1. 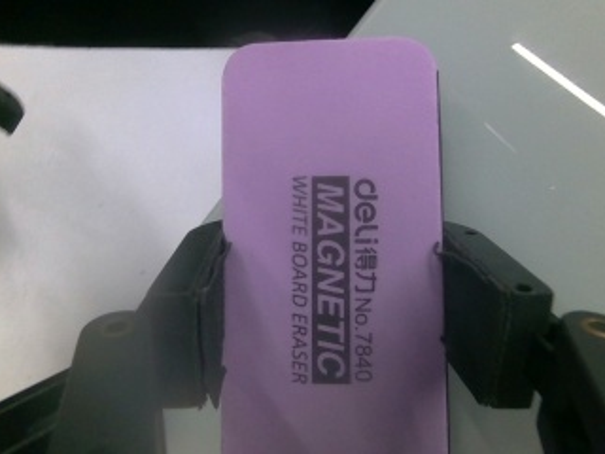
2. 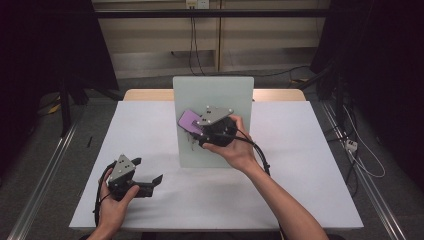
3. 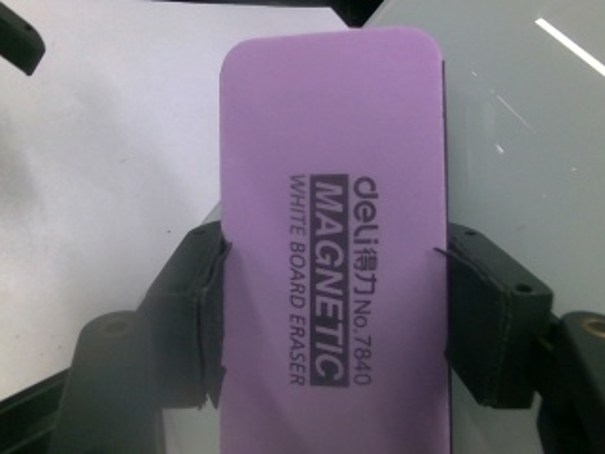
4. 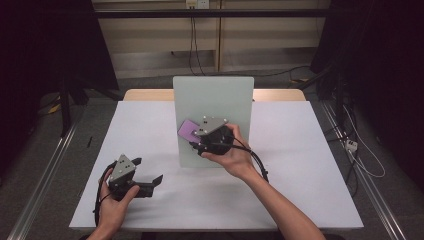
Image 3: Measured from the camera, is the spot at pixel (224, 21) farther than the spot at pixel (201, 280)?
yes

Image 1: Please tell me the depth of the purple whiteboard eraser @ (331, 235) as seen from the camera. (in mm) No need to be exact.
about 88mm

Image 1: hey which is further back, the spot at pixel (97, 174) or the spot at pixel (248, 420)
the spot at pixel (97, 174)

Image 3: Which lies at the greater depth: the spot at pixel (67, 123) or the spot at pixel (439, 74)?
the spot at pixel (67, 123)

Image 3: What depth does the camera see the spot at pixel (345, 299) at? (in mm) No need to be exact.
about 77mm

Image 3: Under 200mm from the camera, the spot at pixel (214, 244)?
yes

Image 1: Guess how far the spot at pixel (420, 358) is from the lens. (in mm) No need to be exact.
about 87mm

